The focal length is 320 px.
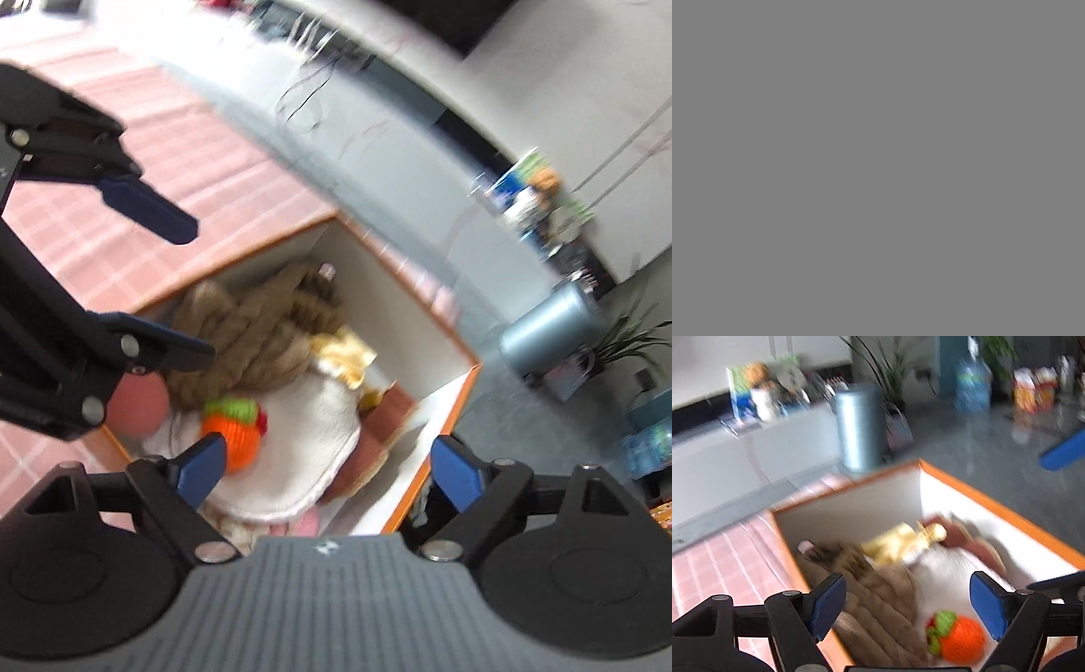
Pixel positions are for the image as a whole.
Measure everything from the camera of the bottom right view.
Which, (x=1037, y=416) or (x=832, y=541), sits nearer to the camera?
(x=832, y=541)

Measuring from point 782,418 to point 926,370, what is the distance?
1228 millimetres

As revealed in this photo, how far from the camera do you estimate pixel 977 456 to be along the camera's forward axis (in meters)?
1.648

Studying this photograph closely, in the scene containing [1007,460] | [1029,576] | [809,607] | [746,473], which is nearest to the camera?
[809,607]

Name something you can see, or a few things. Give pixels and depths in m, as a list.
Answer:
- grey floor (971, 446): 1.775 m
- white fleecy cushion (949, 567): 0.296 m
- pale yellow soft toy (902, 544): 0.308 m
- grey cylindrical bin (859, 427): 1.512 m

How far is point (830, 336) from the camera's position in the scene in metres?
1.687

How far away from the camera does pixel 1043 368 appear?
2.564 metres

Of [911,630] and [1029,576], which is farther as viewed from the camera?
[1029,576]

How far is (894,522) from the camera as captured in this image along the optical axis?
453 millimetres

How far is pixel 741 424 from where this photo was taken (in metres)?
1.485

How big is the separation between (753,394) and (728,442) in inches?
11.60

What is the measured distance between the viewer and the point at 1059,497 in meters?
1.263

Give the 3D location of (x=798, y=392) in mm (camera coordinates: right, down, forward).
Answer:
(-432, -579, 1600)

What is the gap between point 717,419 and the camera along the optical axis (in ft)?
5.046

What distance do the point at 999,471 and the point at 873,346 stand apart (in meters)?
1.120

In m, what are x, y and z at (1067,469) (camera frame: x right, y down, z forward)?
(0.973, -0.179, 1.467)

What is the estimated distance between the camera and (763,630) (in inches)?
3.61

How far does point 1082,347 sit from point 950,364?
9.695 feet
